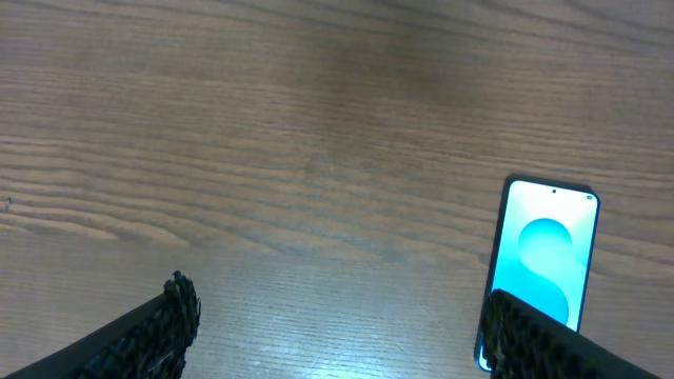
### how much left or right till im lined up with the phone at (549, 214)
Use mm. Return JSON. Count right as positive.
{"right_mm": 170}

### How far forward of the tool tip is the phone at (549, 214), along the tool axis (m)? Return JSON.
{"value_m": 0.168}

